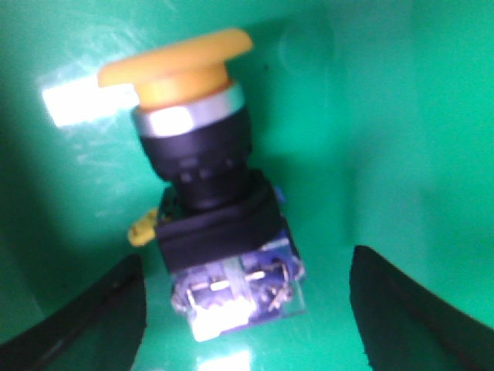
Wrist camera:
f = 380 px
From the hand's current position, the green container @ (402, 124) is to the right.
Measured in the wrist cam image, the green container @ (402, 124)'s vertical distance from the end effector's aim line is 43 millimetres up.
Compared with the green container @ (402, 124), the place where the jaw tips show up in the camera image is lower.
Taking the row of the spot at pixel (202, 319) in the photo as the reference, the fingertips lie above it.
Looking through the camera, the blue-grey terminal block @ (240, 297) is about 106 millimetres away.
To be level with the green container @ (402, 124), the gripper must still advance 27 millimetres.
